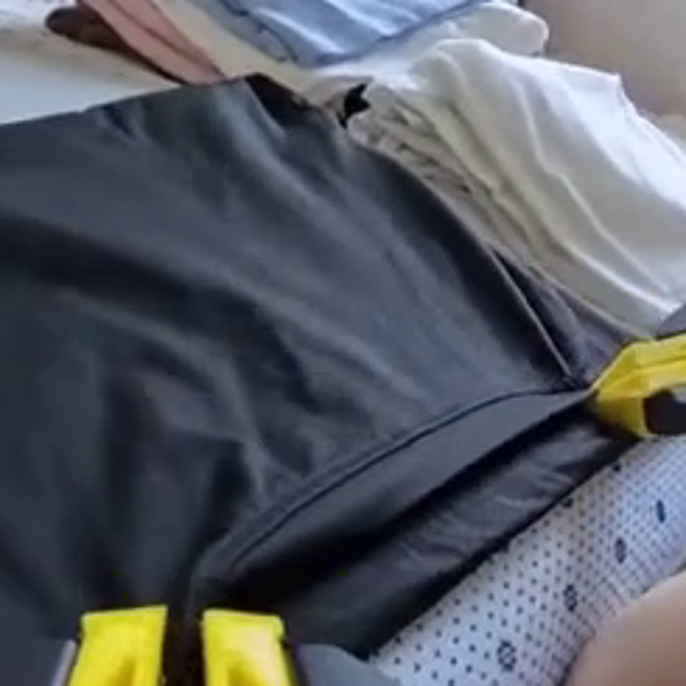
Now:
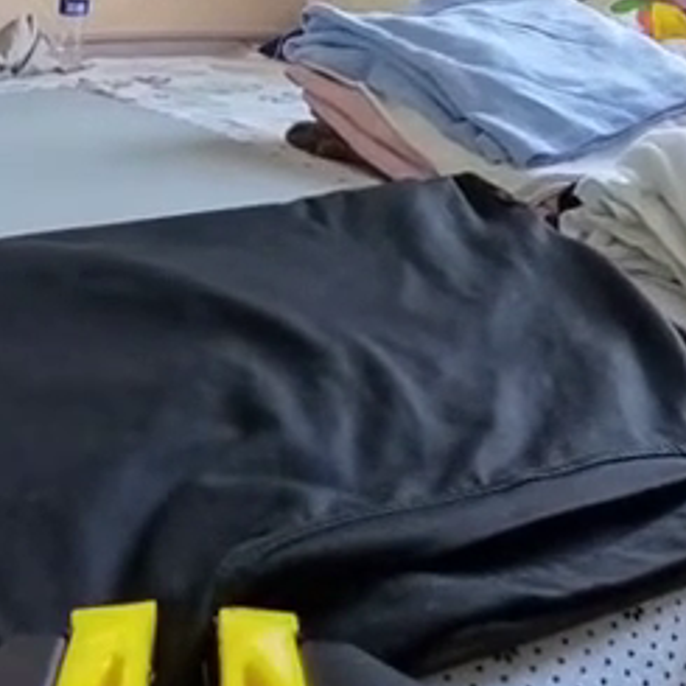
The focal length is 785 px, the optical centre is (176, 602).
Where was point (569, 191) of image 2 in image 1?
[357, 93]
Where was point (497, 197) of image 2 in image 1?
[290, 101]
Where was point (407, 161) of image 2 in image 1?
[188, 57]
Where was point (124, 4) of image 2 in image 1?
out of view
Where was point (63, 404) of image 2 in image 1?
out of view
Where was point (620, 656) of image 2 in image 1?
[499, 590]
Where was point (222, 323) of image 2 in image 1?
[64, 266]
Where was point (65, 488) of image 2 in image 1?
out of view
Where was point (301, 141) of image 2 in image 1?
[63, 28]
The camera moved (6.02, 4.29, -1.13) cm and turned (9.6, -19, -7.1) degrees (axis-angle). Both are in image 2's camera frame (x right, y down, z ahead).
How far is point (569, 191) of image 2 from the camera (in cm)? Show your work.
Match in image 1: (357, 93)
Lens distortion: too large to triangulate
Depth by eye: about 57.8 cm
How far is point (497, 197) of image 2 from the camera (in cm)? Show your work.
Match in image 1: (290, 101)
Lens distortion: too large to triangulate
Depth by eye: about 53.8 cm
